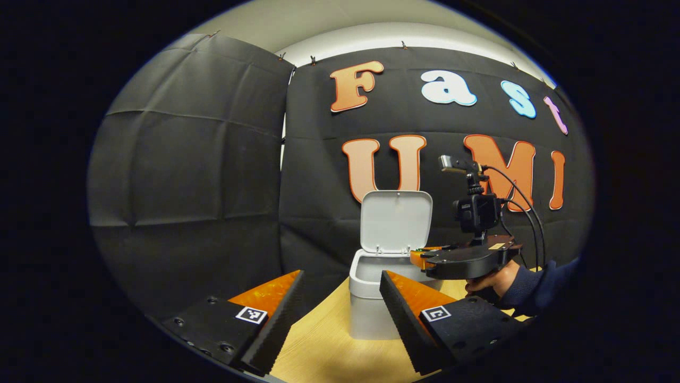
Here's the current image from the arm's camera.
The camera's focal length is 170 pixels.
Input: Do you have the garbage bin in sight? Return a boolean.
Output: true
